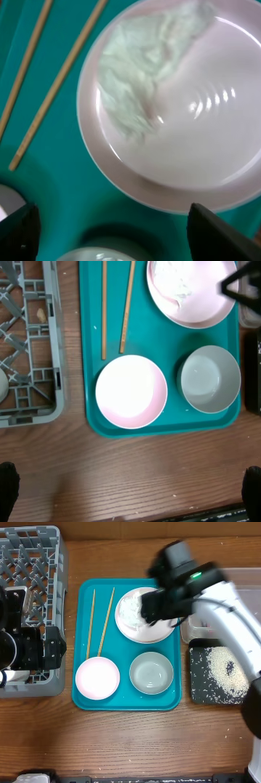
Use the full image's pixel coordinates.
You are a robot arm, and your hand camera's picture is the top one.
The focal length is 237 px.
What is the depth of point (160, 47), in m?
0.207
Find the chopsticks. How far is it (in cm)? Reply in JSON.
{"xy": [57, 87], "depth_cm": 24.2}
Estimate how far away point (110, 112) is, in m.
0.224
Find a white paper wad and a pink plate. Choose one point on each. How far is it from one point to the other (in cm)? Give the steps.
White paper wad: at (140, 72), depth ≈ 21.5 cm
Pink plate: at (231, 137), depth ≈ 19.9 cm
Difference in the image plane ≈ 9.6 cm
Depth difference = 21.5 − 19.9 = 1.6 cm
Total distance = √(difference in the image plane² + depth difference²) = √(9.6² + 1.6²) = 9.7 cm
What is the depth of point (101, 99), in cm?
22.3
